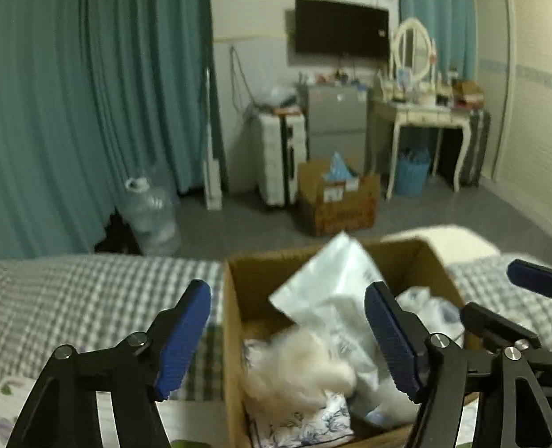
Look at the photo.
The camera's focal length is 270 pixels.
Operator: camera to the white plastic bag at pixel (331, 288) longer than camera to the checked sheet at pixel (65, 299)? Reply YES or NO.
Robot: NO.
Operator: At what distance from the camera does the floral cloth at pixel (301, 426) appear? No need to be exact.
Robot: The depth is 17 cm.
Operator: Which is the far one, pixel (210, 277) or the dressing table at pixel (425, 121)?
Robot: I'd go with the dressing table at pixel (425, 121).
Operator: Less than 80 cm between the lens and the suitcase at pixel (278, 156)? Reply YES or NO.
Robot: NO.
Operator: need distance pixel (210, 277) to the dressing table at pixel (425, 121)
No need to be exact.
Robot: My estimate is 182 cm.
